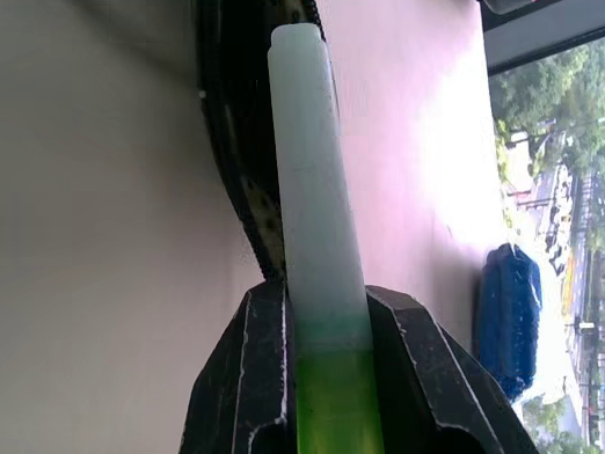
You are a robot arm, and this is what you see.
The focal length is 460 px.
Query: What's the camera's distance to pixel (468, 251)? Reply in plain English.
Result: I'd estimate 0.495 meters.
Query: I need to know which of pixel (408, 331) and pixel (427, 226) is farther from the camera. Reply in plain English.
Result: I'd go with pixel (427, 226).
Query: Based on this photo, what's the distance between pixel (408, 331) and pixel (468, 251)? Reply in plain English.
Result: The distance is about 0.451 meters.
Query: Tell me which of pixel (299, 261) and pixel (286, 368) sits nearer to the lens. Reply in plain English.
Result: Pixel (286, 368), it seems.
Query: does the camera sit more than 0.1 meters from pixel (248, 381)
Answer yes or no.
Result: No.
